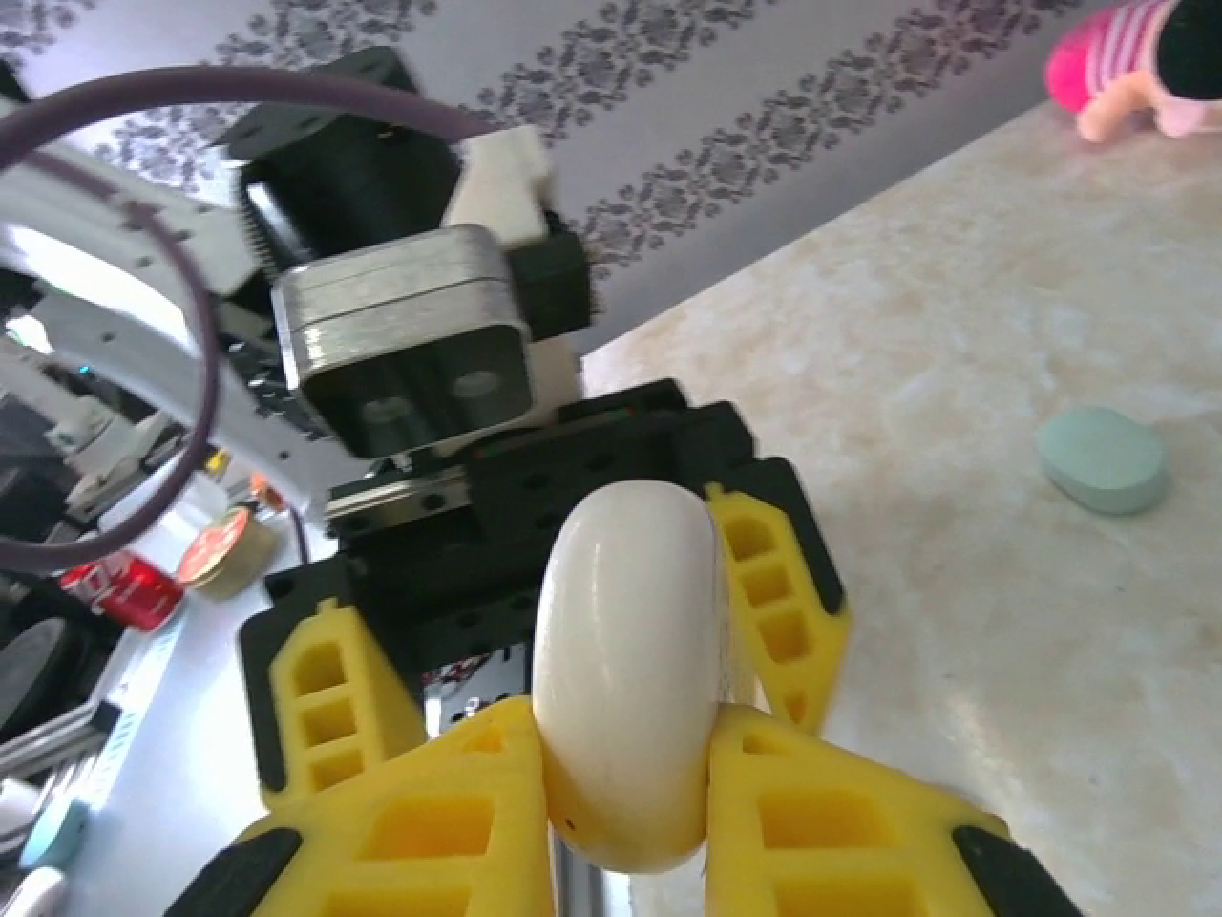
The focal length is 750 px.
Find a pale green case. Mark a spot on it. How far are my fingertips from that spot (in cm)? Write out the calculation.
Where the fingertips would meet: pixel (616, 750), depth ≈ 9.3 cm
Pale green case: pixel (1102, 459), depth ≈ 34.9 cm
Forward = object depth - fingertip depth = 34.9 - 9.3 = 25.6 cm
Right of the fingertips ≈ 23.0 cm
Down from the fingertips ≈ -3.9 cm
Total distance = sqrt(forward^2 + right^2 + down^2) = sqrt(25.6^2 + 23.0^2 + (-3.9)^2) = 34.6 cm
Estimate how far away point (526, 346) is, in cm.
13.9
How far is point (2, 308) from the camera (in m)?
0.337
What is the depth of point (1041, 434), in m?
0.375
